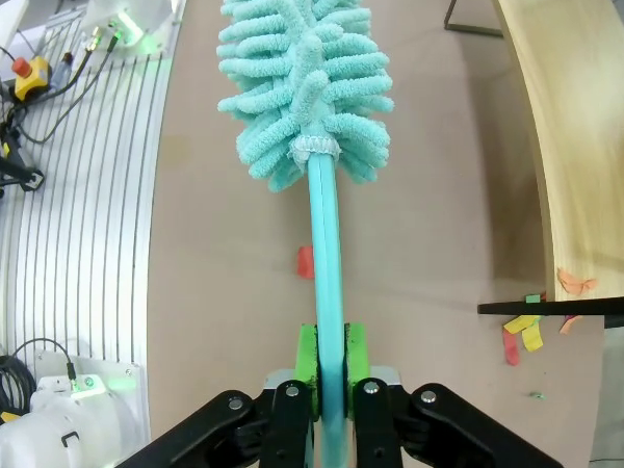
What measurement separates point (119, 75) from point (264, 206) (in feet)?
1.61

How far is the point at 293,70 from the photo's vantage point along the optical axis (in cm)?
17.4

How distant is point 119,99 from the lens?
2.082 ft

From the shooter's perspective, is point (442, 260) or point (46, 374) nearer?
point (442, 260)

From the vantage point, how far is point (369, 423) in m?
0.09

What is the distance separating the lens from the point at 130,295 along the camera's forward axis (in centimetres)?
56.6

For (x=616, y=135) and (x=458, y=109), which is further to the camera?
(x=458, y=109)

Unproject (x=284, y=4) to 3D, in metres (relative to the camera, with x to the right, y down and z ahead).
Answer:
(-0.015, -0.123, 0.175)

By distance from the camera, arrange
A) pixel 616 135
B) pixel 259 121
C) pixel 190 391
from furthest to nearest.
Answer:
1. pixel 190 391
2. pixel 616 135
3. pixel 259 121

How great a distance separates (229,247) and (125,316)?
27.9cm

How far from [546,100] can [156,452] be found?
0.36 metres

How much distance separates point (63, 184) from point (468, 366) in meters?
0.74

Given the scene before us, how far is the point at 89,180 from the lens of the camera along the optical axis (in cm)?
60.8

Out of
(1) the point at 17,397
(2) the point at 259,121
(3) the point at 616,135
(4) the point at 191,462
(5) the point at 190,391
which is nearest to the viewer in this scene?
(4) the point at 191,462

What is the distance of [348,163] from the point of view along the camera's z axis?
0.20 metres

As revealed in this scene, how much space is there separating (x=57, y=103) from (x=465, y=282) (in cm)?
83.8

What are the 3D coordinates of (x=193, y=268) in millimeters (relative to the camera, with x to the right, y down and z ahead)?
(-140, 41, 428)

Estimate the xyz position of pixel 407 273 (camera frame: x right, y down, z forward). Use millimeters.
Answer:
(108, 44, 413)

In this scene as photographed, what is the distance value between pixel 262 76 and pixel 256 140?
1.43 inches

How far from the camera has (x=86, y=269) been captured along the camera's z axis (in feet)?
1.90

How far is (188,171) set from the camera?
17.65 inches

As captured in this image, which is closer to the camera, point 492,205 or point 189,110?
point 492,205

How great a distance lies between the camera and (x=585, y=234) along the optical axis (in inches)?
9.85
